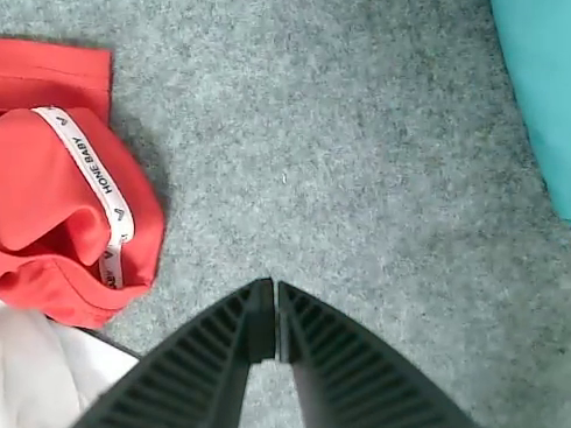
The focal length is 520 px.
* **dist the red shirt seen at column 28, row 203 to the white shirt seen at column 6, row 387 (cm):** 8
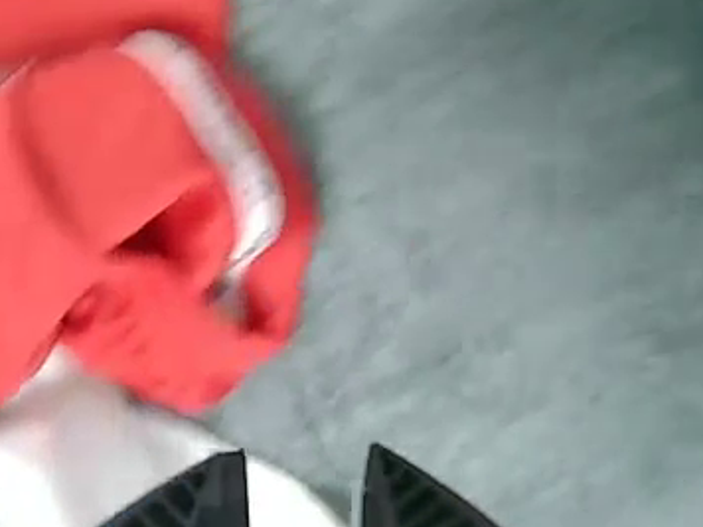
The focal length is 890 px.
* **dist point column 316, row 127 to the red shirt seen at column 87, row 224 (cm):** 8
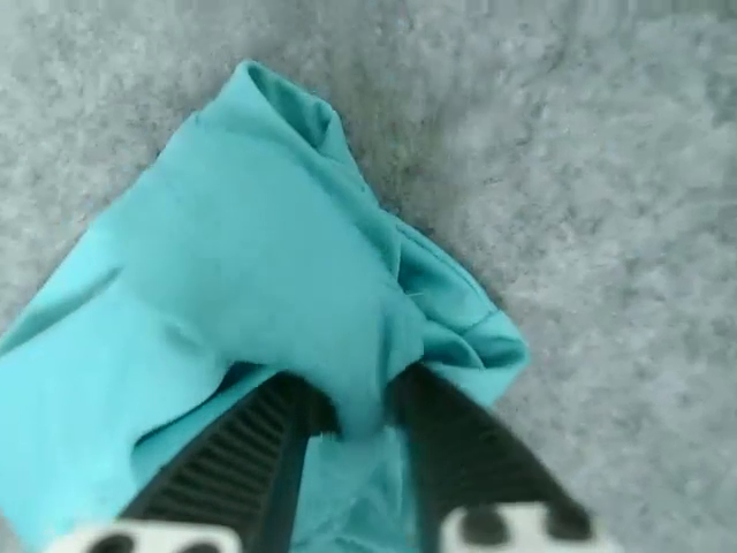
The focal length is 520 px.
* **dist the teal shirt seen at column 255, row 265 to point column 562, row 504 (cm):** 8
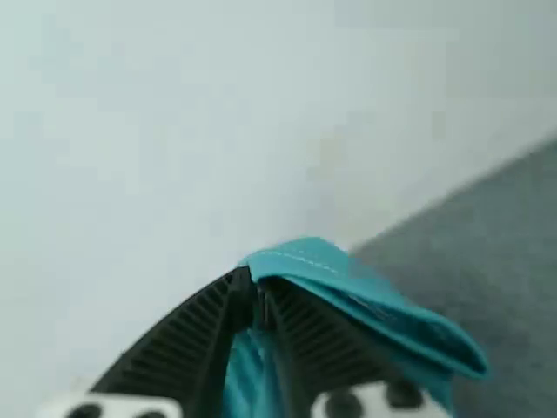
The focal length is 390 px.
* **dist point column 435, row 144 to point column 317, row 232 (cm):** 20
